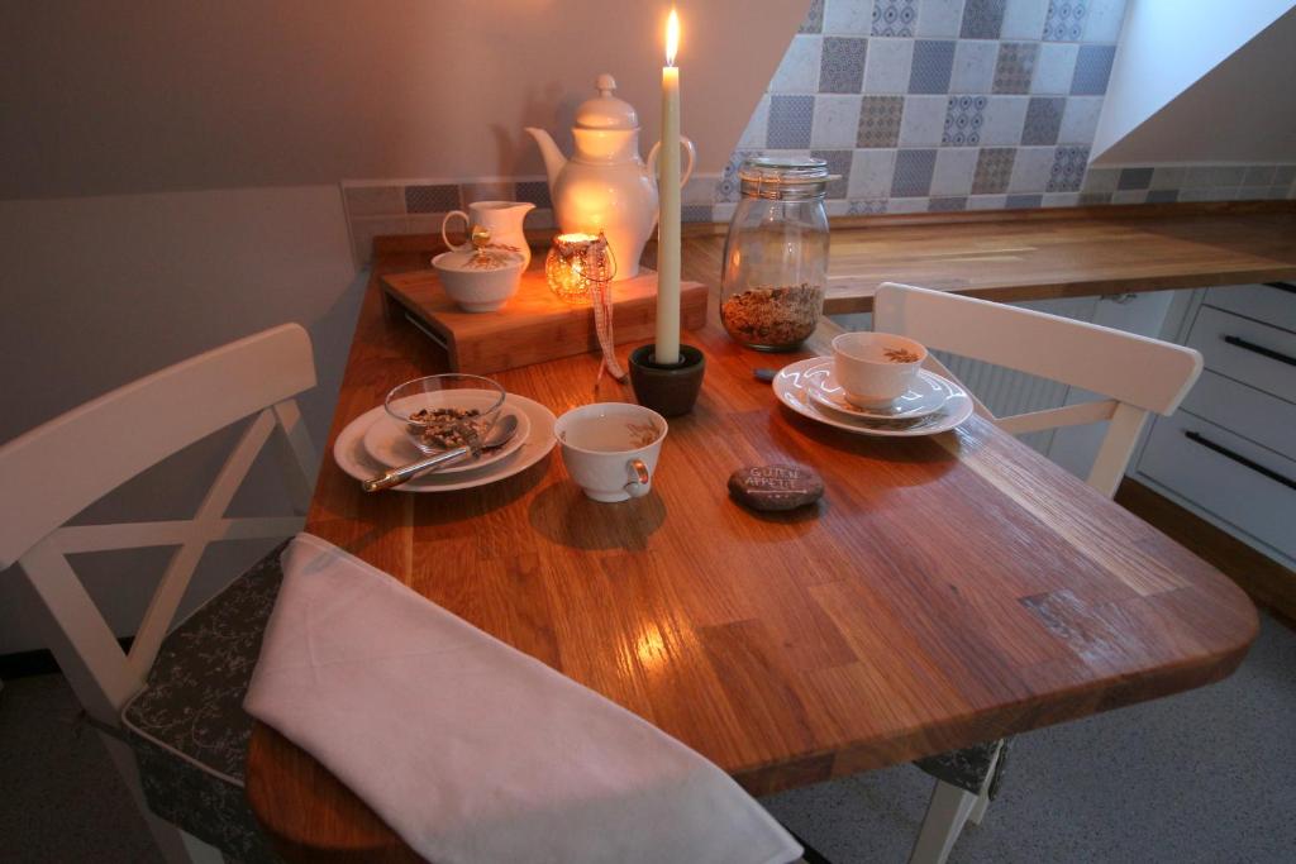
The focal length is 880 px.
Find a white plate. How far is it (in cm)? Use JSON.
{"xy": [449, 483], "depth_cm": 64.3}
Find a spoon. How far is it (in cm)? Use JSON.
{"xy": [446, 456], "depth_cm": 64.5}
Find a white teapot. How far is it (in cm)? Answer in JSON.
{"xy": [606, 176], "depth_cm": 100.3}
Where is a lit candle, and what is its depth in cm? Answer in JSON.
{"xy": [667, 209], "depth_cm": 67.6}
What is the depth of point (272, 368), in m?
0.856
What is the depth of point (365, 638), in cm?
51.5
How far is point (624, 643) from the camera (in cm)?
52.8
